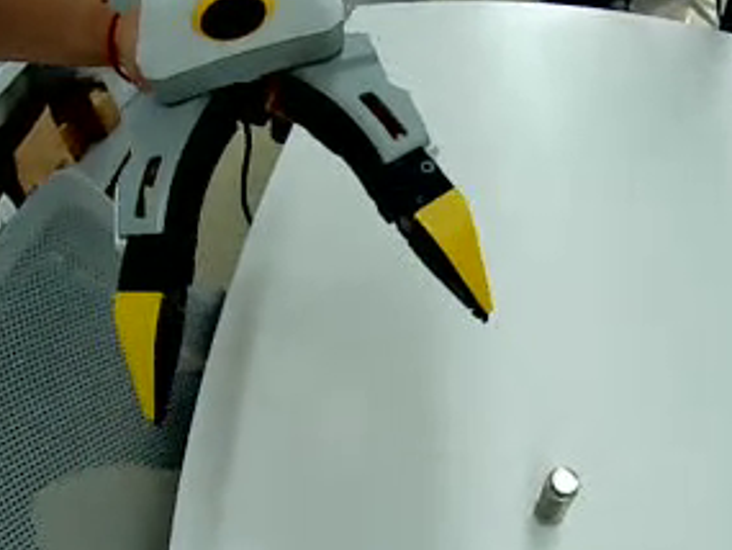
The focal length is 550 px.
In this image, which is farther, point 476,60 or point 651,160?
point 476,60

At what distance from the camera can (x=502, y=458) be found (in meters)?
0.271

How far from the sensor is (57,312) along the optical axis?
298mm

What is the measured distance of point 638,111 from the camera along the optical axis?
0.445 metres

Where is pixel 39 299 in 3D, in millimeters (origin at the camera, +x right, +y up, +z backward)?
(-200, -2, -291)

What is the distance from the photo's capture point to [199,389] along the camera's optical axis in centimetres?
36.4

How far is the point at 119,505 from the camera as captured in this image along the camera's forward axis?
0.971ft

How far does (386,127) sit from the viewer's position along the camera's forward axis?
208 mm

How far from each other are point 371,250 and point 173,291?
195 millimetres

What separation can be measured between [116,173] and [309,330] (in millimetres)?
1527

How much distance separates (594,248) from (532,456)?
0.518 ft

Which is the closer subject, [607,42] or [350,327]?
[350,327]

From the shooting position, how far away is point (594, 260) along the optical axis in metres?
0.343

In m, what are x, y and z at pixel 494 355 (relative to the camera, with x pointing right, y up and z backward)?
(0.075, -0.047, -0.310)

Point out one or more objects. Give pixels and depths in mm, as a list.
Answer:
- pin [558, 497]: 205 mm

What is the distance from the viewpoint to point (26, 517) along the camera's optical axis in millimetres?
249

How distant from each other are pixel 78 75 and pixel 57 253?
63.20 inches
